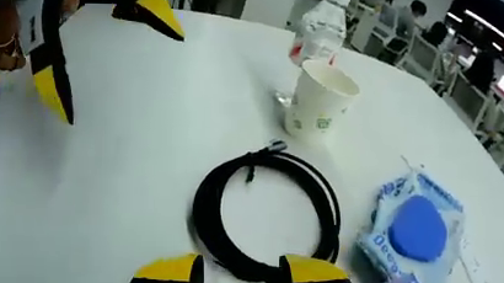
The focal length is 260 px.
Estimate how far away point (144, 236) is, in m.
0.18
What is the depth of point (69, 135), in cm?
22.0
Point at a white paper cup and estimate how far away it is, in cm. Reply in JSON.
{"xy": [326, 90], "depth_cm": 25.5}
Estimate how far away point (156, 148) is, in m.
0.24
